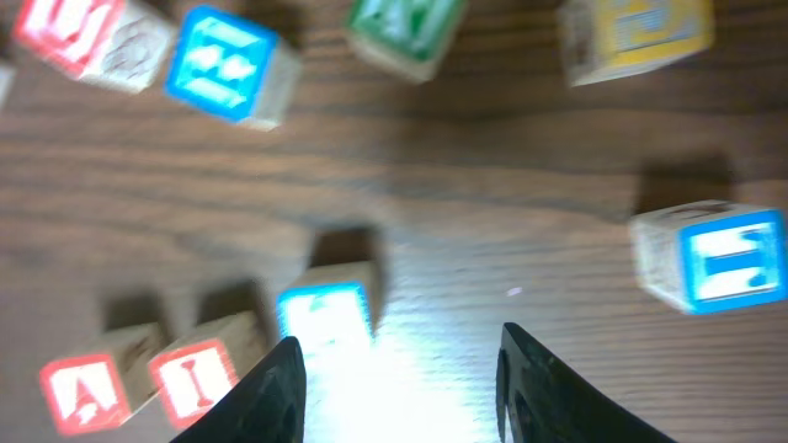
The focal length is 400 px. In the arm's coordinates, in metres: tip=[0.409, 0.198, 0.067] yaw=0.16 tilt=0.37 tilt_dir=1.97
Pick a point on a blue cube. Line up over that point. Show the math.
Blue cube: at (323, 323)
Spot straight below the gripper: (406, 290)
Gap right in the picture ≈ -0.028 m
Gap up in the picture ≈ -0.005 m
Picture right, in the arm's axes = (cos(yaw), sin(yaw)) = (cos(0.16), sin(0.16)) = (0.987, 0.159)
Picture up, in the arm's axes = (-sin(yaw), cos(yaw)) = (-0.159, 0.987)
Move = gap right · picture right + gap up · picture up = -0.028 · (0.987, 0.159) + (-0.005) · (-0.159, 0.987) = (-0.027, -0.009) m
New position = tip + move = (0.409, 0.198) + (-0.027, -0.009) = (0.382, 0.189) m
Length of the move = √((-0.027)² + (-0.009)²) = 0.028 m
Lined up before moving (within 0.02 m)? 0.028 ≥ 0.02, so no
